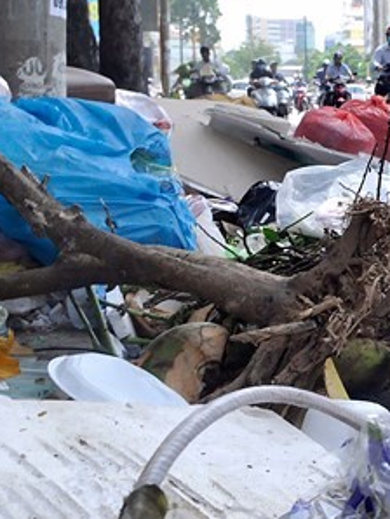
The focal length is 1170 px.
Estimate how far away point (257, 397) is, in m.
1.53
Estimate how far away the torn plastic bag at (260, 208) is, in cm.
501.6
